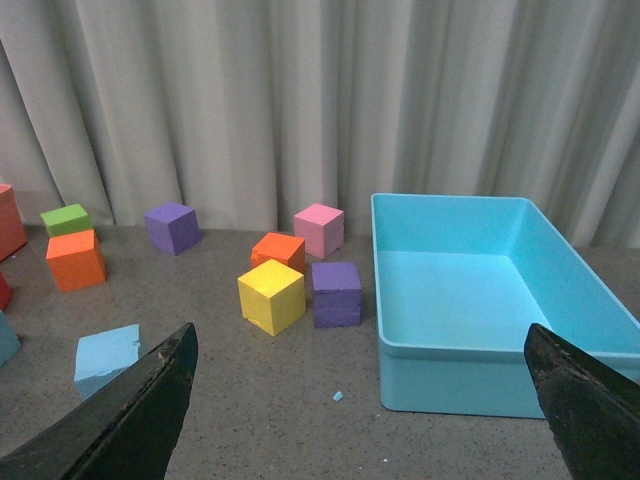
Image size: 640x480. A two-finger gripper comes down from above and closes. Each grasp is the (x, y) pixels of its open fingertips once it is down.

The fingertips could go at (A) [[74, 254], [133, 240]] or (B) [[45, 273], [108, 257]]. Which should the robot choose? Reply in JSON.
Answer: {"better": "B", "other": "finger_hits_object"}

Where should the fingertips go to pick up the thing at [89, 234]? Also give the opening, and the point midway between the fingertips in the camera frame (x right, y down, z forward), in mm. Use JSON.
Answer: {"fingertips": [[46, 267], [108, 253]], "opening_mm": 83, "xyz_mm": [-360, 23, 589]}

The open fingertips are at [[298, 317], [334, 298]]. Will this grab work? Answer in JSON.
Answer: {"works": false, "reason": "misses"}

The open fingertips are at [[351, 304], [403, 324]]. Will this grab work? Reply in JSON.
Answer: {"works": true}

